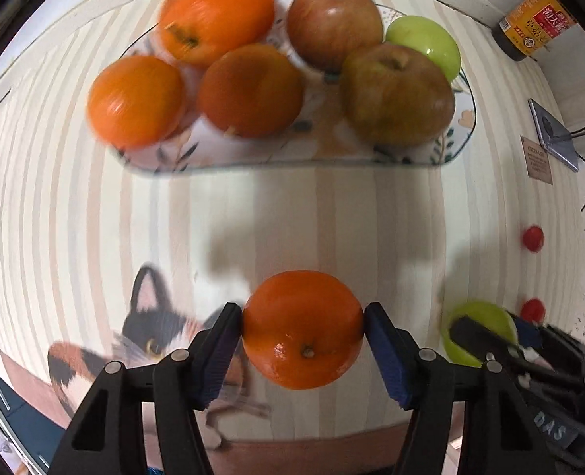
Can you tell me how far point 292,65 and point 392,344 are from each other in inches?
5.19

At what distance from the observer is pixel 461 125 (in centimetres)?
13.1

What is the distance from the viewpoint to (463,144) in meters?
0.12

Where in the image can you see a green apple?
(429, 44)

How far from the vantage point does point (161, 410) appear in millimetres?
46

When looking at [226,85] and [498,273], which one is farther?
[498,273]

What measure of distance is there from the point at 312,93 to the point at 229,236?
10.9cm

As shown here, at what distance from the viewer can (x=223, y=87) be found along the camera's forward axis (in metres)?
0.09

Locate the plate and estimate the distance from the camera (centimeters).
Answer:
(465, 111), 13.0 centimeters

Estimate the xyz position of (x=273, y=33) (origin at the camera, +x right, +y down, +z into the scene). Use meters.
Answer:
(-0.016, -0.157, 0.139)

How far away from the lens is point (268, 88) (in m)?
0.09

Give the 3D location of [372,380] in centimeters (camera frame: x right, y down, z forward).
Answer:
(5.9, 10.7, 15.2)

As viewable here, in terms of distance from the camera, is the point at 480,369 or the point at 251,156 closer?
the point at 480,369

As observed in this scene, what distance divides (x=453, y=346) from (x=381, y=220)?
0.10 meters

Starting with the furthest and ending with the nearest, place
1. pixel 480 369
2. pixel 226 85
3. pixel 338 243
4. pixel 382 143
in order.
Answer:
pixel 338 243 → pixel 382 143 → pixel 226 85 → pixel 480 369

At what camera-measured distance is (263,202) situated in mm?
148

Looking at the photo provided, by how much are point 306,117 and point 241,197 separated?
0.07 m

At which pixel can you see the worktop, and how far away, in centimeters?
(340, 219), 15.0 centimeters

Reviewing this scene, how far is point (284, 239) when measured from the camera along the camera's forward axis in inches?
5.86

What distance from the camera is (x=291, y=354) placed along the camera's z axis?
93mm
